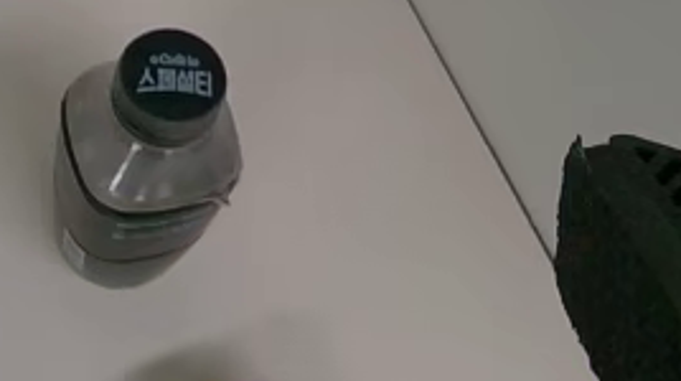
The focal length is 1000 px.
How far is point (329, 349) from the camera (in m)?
0.496
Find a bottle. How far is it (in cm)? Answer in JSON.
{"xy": [141, 199], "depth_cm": 37.5}
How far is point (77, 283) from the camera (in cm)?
47.7
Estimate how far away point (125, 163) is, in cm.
36.6
